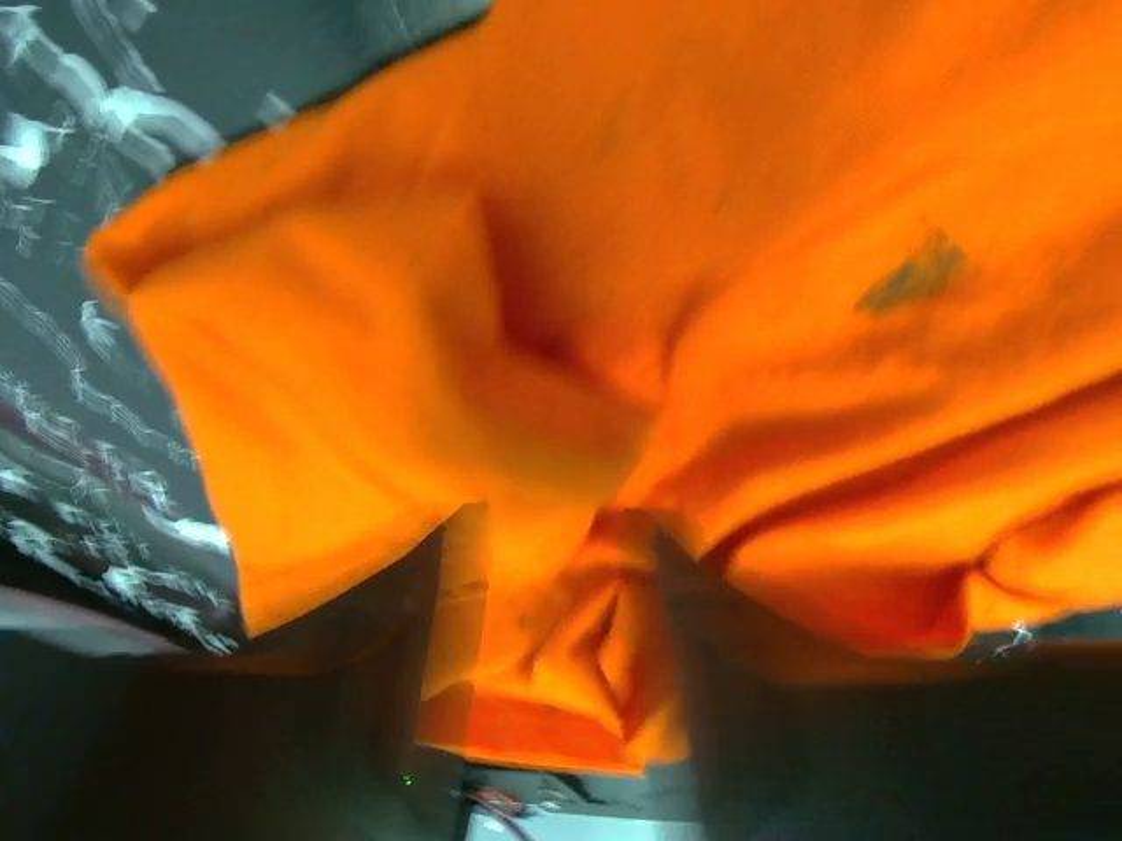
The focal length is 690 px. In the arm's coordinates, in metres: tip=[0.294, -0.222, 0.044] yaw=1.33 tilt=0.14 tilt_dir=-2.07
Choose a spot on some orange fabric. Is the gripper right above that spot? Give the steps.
Orange fabric: pixel (761, 270)
Where the gripper would land: (558, 495)
Gap right in the image ≈ 0.035 m
Gap up in the image ≈ 0.050 m
Image right, in the arm's axes = (cos(yaw), sin(yaw)) = (cos(1.33), sin(1.33)) = (0.238, 0.971)
Image up, in the arm's axes = (-sin(yaw), cos(yaw)) = (-0.971, 0.238)
Move = gap right · image right + gap up · image up = 0.035 · (0.238, 0.971) + 0.050 · (-0.971, 0.238) = (-0.040, 0.046) m
New position = tip + move = (0.294, -0.222) + (-0.040, 0.046) = (0.254, -0.176) m
Distance to move = √((-0.040)² + 0.046²) = 0.061 m
Lined up (within 0.02 m)? 0.061 ≥ 0.02, so no
